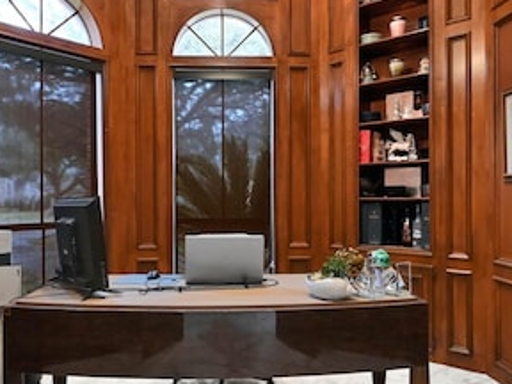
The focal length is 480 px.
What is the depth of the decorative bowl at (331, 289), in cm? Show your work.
Edge pixels: (305, 285), (352, 290)
True size: about 21.9 cm
Size in the image = sqrt((352 - 305)^2 + (290 - 285)^2) = 47 px
Distance = focal length * true size / size in the image = 480 * 21.9 / 47 = 223.7 cm
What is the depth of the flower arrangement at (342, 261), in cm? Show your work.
Edge pixels: (322, 264), (364, 263)
True size: about 21.3 cm
Size in the image = sqrt((364 - 322)^2 + (264 - 263)^2) = 42 px
Distance = focal length * true size / size in the image = 480 * 21.3 / 42 = 243.4 cm
